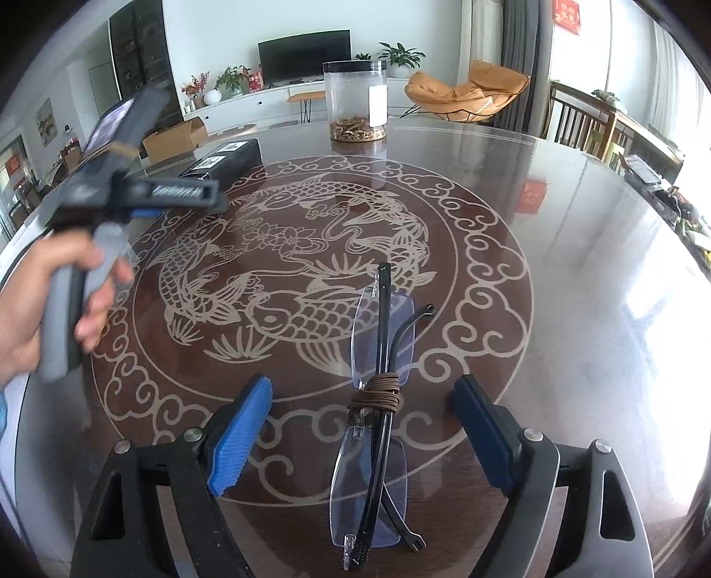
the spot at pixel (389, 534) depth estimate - 83 millimetres.
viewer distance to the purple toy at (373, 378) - Can't see any purple toy.
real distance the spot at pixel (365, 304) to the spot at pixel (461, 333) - 57 millimetres.
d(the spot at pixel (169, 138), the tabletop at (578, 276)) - 3173 millimetres.
